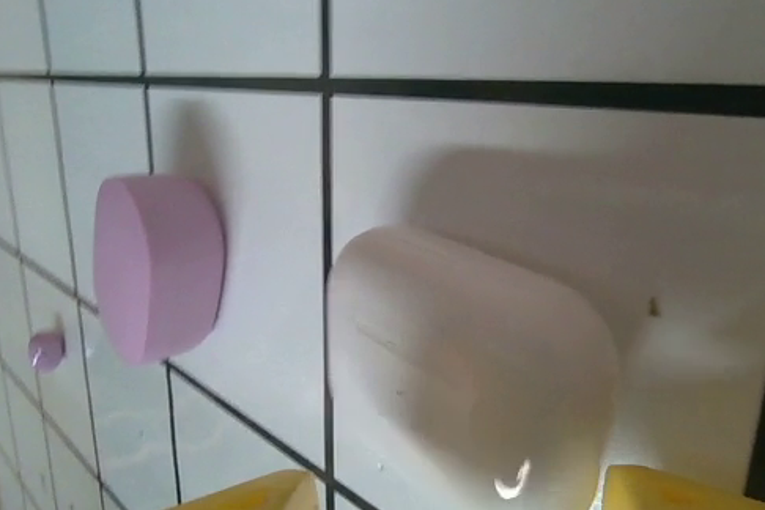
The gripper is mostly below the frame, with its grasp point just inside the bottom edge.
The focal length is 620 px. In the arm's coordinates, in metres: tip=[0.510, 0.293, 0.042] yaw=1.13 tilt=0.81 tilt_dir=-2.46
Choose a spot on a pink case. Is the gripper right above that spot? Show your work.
Pink case: at (158, 229)
Where the gripper would land: (476, 491)
Error right in the picture ≈ -0.111 m
Error up in the picture ≈ 0.037 m
Picture right, in the arm's axes = (cos(yaw), sin(yaw)) = (cos(1.13), sin(1.13)) = (0.427, 0.904)
Picture up, in the arm's axes = (-sin(yaw), cos(yaw)) = (-0.904, 0.427)
Move = error right × picture right + error up × picture up = -0.111 × (0.427, 0.904) + 0.037 × (-0.904, 0.427) = (-0.081, -0.085) m
Target = tip + move = (0.510, 0.293) + (-0.081, -0.085) = (0.429, 0.208) m
Distance to move = √((-0.081)² + (-0.085)²) = 0.117 m
Lined up (within 0.02 m)? 0.117 ≥ 0.02, so no
